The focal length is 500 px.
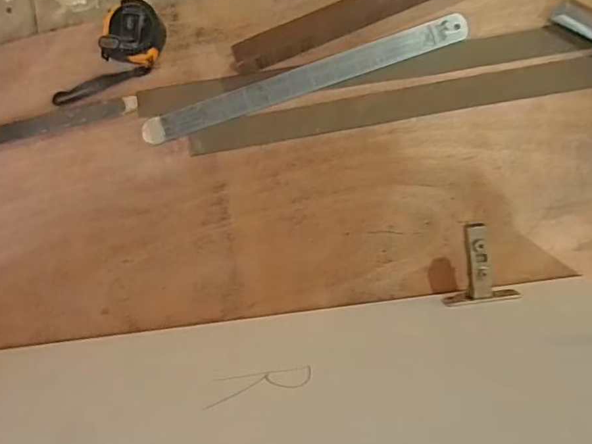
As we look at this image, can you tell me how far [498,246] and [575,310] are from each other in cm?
10.3

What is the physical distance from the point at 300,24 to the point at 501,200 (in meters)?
0.256

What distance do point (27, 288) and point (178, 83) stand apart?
0.893 feet

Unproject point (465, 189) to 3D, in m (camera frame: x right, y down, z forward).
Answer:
(0.161, -0.032, 0.500)

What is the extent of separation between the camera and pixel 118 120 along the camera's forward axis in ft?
1.663

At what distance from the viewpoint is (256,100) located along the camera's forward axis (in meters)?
0.505

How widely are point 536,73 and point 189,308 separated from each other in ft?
1.349

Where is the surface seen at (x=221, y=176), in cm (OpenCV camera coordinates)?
(-7.8, -4.7, 50.7)

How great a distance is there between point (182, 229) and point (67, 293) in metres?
0.141

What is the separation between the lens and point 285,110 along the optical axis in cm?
50.5

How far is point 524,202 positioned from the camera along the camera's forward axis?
49.9cm

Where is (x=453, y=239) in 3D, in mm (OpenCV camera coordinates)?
(149, 16, 499)

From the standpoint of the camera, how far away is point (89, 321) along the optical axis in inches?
19.83

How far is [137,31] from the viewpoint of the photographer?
484 millimetres

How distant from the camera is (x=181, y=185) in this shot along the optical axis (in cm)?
50.8

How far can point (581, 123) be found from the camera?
498mm

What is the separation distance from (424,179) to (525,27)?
0.174 m

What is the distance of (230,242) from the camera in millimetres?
507
